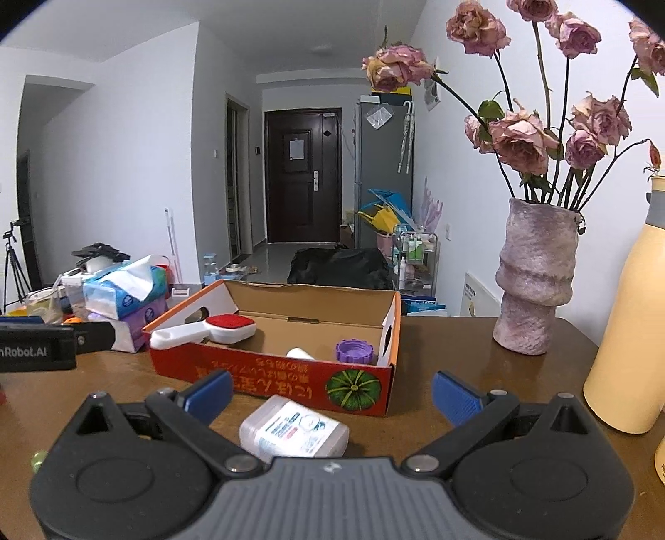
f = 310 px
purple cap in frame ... yep
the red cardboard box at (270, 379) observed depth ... 33.7 centimetres
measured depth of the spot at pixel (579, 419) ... 6.3 centimetres
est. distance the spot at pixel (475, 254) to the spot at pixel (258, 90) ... 425.9 centimetres
